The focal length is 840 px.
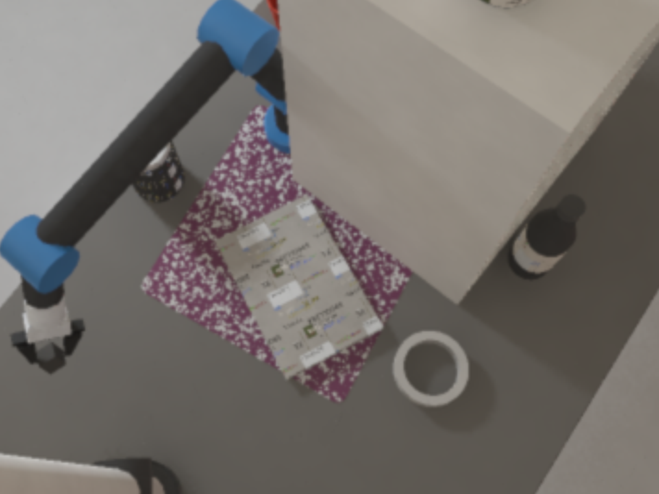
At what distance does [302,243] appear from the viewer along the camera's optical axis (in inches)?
48.98

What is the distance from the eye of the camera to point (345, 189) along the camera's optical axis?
1161 millimetres

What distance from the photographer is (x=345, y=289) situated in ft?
4.018

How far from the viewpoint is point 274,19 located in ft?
4.374

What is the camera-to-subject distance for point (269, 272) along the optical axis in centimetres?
123.0

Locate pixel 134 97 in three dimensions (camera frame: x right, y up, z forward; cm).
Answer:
(-53.7, 41.2, 226.7)

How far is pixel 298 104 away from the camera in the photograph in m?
1.018

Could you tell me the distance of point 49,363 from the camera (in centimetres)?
108.9

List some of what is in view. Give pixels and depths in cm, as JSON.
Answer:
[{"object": "book", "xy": [298, 287], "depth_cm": 122.5}, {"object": "bottle", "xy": [547, 239], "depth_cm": 110.5}]

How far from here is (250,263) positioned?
1234mm
